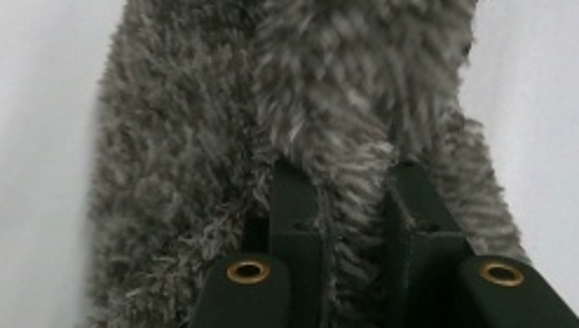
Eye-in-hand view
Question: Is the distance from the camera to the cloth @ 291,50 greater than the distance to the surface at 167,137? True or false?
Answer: False.

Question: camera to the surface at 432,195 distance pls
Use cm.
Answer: Approximately 8.5 centimetres.

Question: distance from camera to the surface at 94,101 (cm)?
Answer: Approximately 16.6 centimetres.

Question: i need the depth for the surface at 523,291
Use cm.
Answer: Approximately 6.7 centimetres.

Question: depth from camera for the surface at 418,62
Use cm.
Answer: Approximately 9.0 centimetres.

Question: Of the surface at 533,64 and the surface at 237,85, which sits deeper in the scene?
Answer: The surface at 533,64.

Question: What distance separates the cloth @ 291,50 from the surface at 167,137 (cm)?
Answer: Approximately 5.7 centimetres.

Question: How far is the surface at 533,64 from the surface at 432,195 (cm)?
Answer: Approximately 13.4 centimetres.

